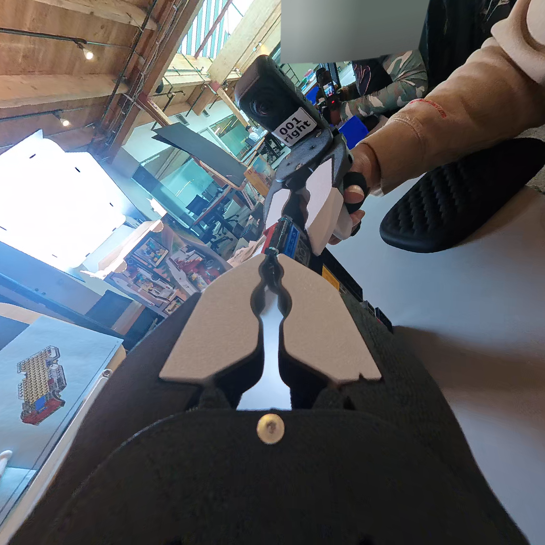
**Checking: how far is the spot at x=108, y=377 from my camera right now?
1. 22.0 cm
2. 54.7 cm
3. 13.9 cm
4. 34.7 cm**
4.

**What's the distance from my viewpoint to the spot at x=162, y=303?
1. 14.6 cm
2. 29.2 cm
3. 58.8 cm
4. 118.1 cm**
3.

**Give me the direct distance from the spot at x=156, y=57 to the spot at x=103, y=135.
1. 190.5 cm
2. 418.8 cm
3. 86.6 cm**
1.

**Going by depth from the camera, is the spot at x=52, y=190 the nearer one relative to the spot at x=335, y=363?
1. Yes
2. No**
2.

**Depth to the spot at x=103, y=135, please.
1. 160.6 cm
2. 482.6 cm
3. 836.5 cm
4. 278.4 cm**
2.

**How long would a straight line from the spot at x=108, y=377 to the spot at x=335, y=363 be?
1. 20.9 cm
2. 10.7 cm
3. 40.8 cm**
3.

